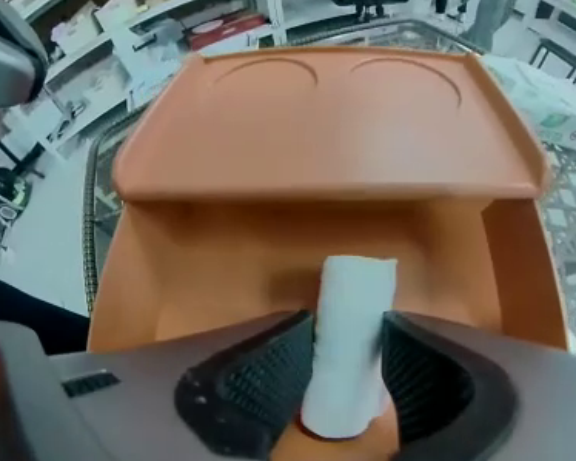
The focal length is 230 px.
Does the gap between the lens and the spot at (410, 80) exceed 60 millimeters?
Yes
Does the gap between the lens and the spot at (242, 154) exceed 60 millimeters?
Yes
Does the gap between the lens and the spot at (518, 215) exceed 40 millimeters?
Yes
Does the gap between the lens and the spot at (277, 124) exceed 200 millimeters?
No
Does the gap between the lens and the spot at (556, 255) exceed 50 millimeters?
Yes
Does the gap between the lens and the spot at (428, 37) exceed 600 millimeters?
No
